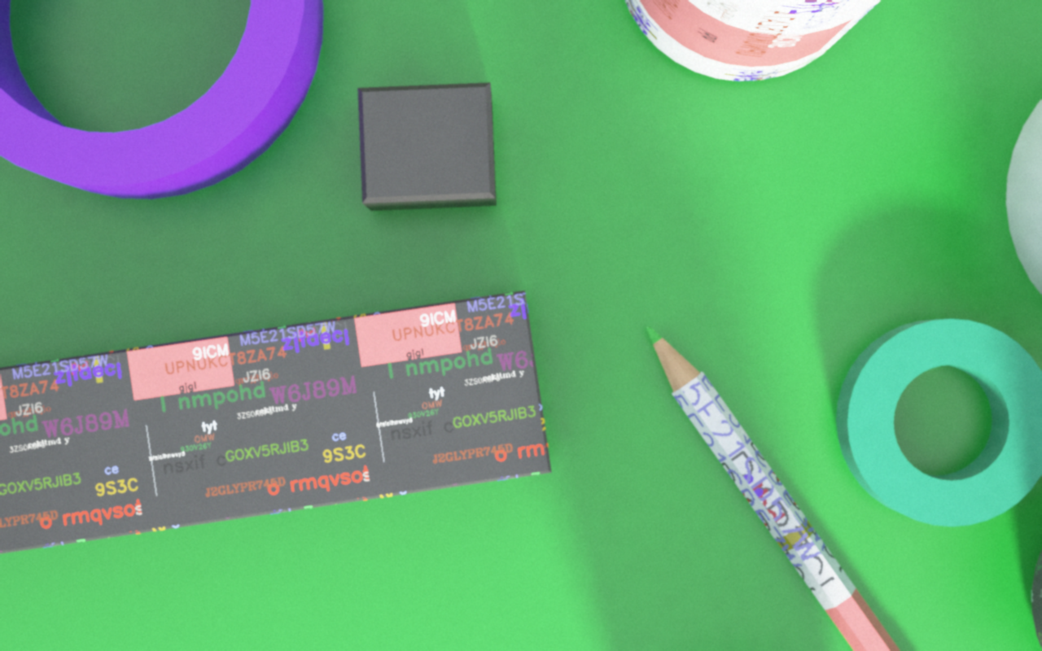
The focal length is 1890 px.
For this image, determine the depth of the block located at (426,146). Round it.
51 centimetres, roughly.
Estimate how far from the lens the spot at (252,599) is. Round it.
Approximately 54 centimetres.
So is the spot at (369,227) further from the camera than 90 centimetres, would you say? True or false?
False.
